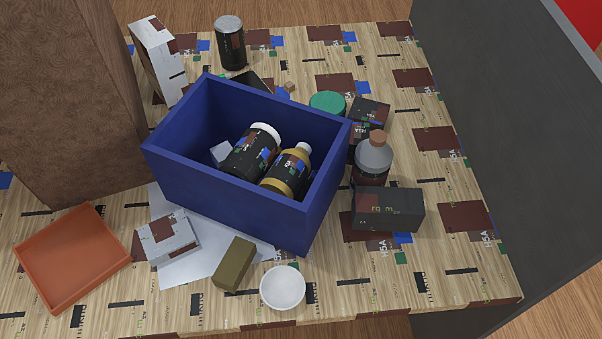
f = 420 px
**Question:** Next, the distance between the jar at pixel x=252, y=153 and the box at pixel x=160, y=58. Reply in plain English.
**Answer:** The jar at pixel x=252, y=153 and the box at pixel x=160, y=58 sit about 0.33 m from each other.

**Question:** How much distance separates the camera from the jar at pixel x=252, y=153? Reply in plain English.
**Answer:** Looking through the camera, the jar at pixel x=252, y=153 is about 0.71 m away.

**Question:** Depth to the bottle at pixel x=371, y=161, please. Reply in plain English.
**Answer:** The picture puts the bottle at pixel x=371, y=161 at a depth of 0.73 m.

**Question:** Of the box at pixel x=160, y=58 and the spot at x=156, y=292, which sits deeper in the scene? Reply in plain English.
**Answer:** Between the box at pixel x=160, y=58 and the spot at x=156, y=292, the greater distance from the camera belongs to the box at pixel x=160, y=58.

